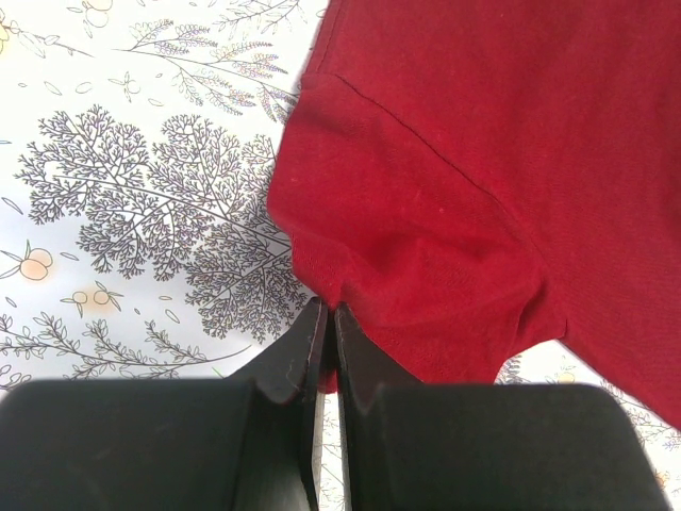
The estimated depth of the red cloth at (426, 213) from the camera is 22.7cm.
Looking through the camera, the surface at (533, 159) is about 24.0cm away.
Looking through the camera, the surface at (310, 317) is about 12.1cm away.
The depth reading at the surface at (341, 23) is 19.9cm.
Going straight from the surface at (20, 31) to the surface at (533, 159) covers 25.7cm.
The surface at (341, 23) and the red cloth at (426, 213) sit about 10.4cm from each other.
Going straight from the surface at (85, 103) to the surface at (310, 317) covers 14.4cm.
